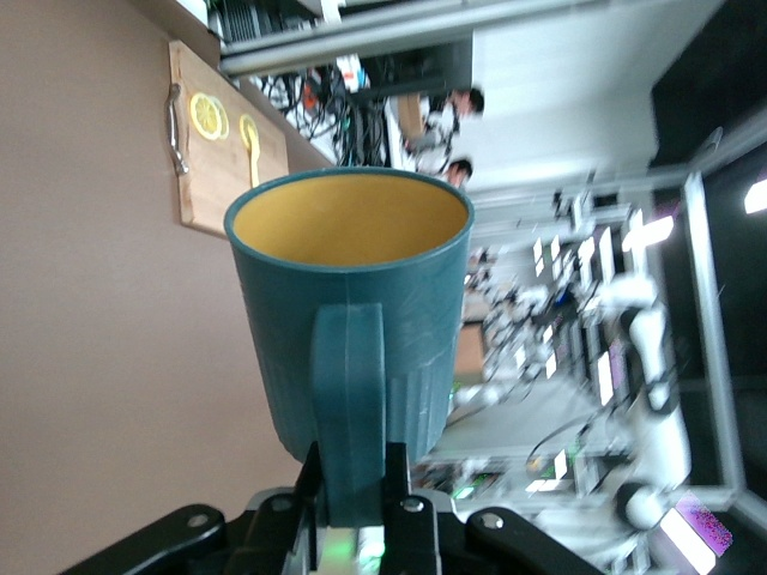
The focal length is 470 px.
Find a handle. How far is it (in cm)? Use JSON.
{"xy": [348, 338], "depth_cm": 11.6}
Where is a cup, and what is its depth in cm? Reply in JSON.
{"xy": [350, 254], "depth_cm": 19.0}
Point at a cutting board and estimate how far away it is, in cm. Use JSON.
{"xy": [217, 179], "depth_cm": 63.8}
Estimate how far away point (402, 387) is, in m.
0.142
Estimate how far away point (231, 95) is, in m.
0.703
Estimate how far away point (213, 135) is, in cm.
62.7
